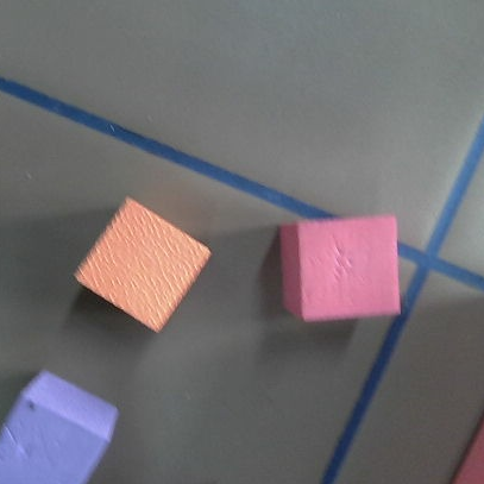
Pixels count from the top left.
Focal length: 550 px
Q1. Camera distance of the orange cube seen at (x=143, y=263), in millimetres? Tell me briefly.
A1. Along the camera's viewing axis, the orange cube seen at (x=143, y=263) is 332 millimetres out.

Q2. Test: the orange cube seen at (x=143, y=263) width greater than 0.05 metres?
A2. yes

